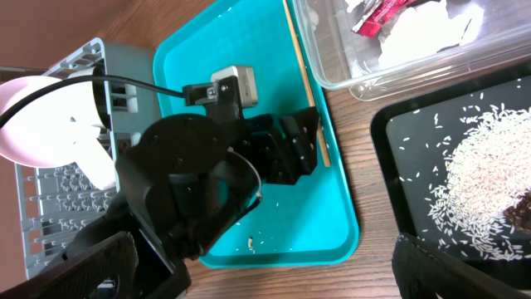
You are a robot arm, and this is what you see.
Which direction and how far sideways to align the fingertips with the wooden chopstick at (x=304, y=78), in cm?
right: 5.3
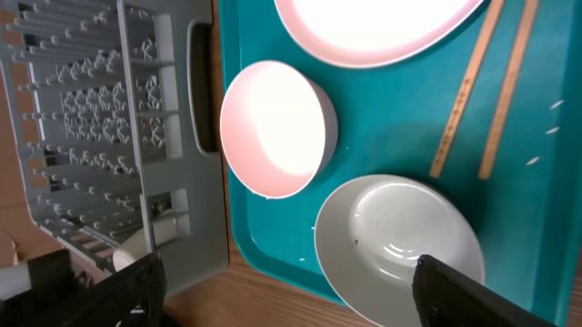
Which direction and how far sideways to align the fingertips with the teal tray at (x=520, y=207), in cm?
right: 15.7
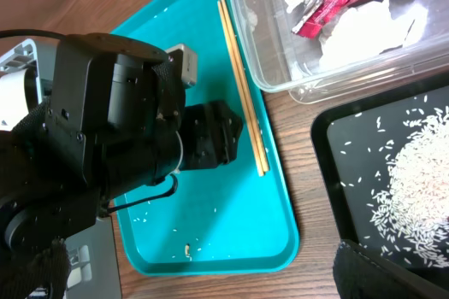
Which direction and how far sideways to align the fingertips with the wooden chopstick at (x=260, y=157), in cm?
right: 7.5
